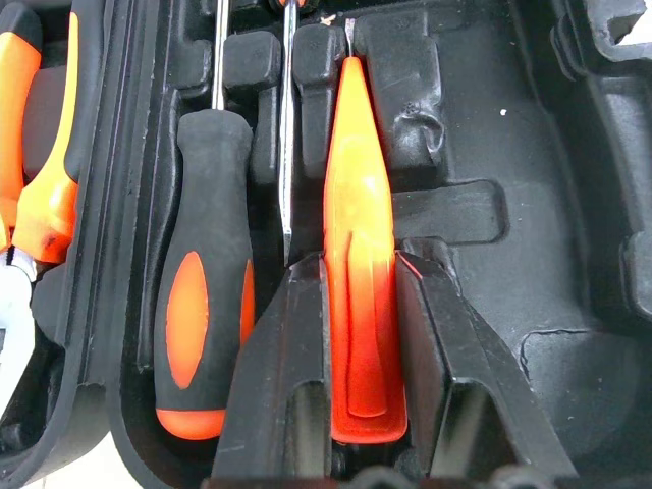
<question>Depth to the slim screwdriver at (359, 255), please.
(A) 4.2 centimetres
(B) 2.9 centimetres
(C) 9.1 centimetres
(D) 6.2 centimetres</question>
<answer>(C) 9.1 centimetres</answer>
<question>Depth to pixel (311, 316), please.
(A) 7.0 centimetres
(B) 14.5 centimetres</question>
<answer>(A) 7.0 centimetres</answer>
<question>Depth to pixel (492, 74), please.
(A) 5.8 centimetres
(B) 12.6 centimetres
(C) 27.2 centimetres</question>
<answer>(B) 12.6 centimetres</answer>
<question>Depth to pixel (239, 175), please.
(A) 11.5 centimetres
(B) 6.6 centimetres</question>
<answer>(A) 11.5 centimetres</answer>
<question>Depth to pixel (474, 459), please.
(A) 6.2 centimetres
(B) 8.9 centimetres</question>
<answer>(A) 6.2 centimetres</answer>
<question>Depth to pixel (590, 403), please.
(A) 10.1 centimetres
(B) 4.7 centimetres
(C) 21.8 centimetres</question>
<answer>(A) 10.1 centimetres</answer>
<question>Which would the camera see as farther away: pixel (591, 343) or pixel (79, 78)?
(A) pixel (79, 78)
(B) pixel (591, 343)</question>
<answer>(A) pixel (79, 78)</answer>
